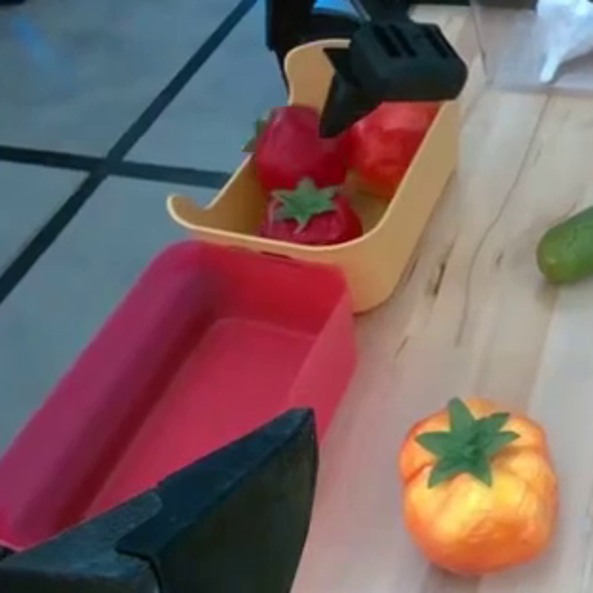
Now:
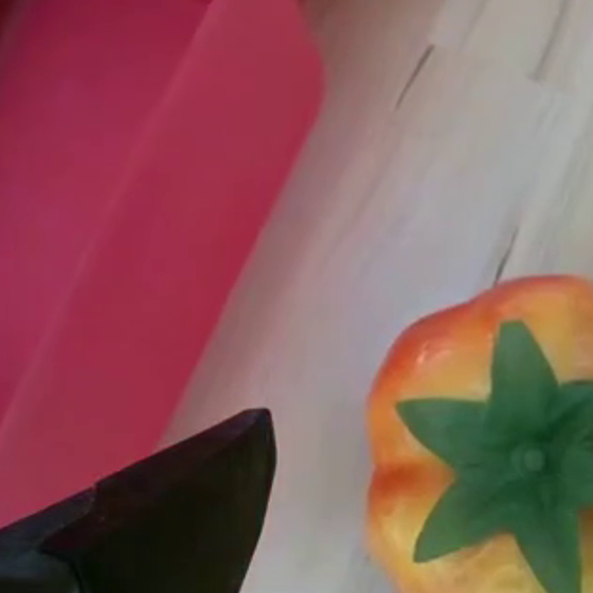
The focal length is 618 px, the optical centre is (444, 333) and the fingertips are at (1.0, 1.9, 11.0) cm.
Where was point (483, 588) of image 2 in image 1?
[457, 497]
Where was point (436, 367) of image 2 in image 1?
[428, 425]
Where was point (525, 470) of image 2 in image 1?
[467, 451]
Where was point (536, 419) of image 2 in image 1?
[470, 434]
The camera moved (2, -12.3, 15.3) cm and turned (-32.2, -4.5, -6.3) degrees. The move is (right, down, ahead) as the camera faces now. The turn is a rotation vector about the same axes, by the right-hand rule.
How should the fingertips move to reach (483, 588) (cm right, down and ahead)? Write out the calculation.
In image 1: (457, 497)
Lens distortion: small
With the camera's turn undone = (457, 497) rotated by (32.2, 4.5, 6.3) degrees = (509, 144)
Shift in y = 144 - 588 = -444 px
Pixels from centre = 144 - 333 = -189 px
Depth = (focal length * move down - pixels from centre * move ahead) / shift = (618 * (-12.3) - (-189) * 15.3) / (-444) = (-7601.4 - (-2891.7)) / (-444) = -4709.7 / (-444) = 10.6 cm
Right of the camera = (x - centre x) * depth / focal length = (483 - 444) * 10.6 / 618 = 0.7 cm
Down from the camera = (y - centre y) * depth / focal length = (588 - 333) * 10.6 / 618 = 4.4 cm
From the fingertips = (right, down, depth) - fingertips = (0.7, 4.4, 10.6) - (1.0, 1.9, 11.0) = (-0.3, 2.5, -0.4) cm
Between the fingers? no
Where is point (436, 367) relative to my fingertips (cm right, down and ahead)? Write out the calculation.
In image 1: (428, 425)
Lens distortion: small
With the camera's turn undone = (428, 425) rotated by (32.2, 4.5, 6.3) degrees = (488, 62)
Shift in y = 62 - 367 = -305 px
Pixels from centre = 62 - 333 = -271 px
Depth = (focal length * move down - pixels from centre * move ahead) / shift = (618 * (-12.3) - (-271) * 15.3) / (-305) = (-7601.4 - (-4146.3)) / (-305) = -3455.1 / (-305) = 11.3 cm
Right of the camera = (x - centre x) * depth / focal length = (436 - 444) * 11.3 / 618 = -0.1 cm
Down from the camera = (y - centre y) * depth / focal length = (367 - 333) * 11.3 / 618 = 0.6 cm
From the fingertips = (right, down, depth) - fingertips = (-0.1, 0.6, 11.3) - (1.0, 1.9, 11.0) = (-1.1, -1.3, 0.3) cm
Between the fingers? maybe
